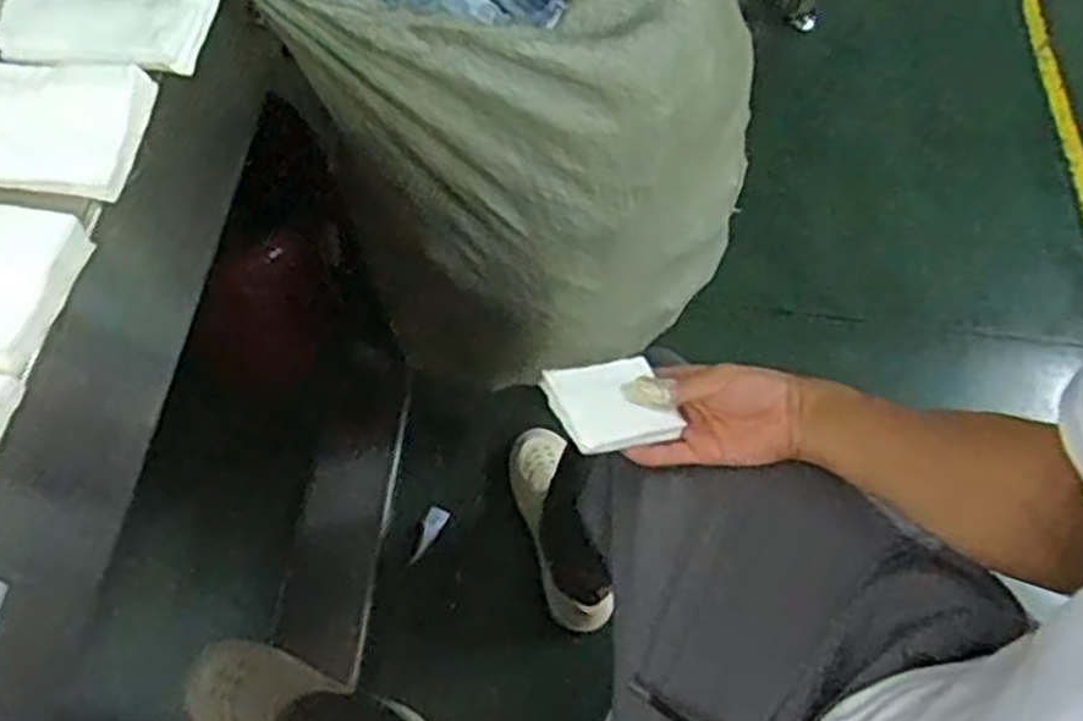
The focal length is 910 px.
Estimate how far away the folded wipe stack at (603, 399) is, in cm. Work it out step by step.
Edge pixels: (539, 382), (685, 424)
Real span ≈ 12.0 cm
Span in pixels = sqrt((685 - 539)^2 + (424 - 382)^2) = 152 px
Depth = focal length * real span / span in pixels = 910 * 12.0 / 152 = 71.8 cm
